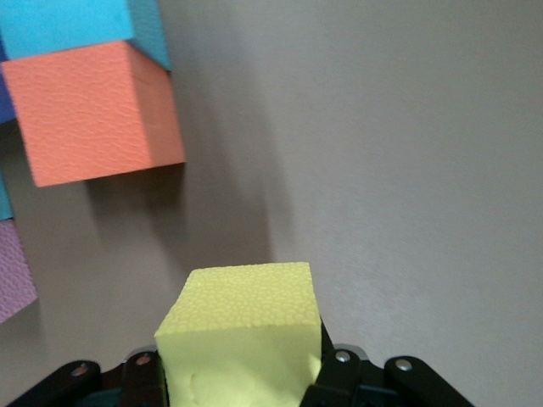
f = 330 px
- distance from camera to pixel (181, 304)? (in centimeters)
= 13.3
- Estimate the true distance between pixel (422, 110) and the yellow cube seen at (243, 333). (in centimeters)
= 18.3
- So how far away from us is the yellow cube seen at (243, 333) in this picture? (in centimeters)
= 11.2
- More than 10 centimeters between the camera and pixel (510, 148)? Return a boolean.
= true
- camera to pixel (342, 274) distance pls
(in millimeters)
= 232
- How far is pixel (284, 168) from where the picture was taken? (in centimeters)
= 22.0
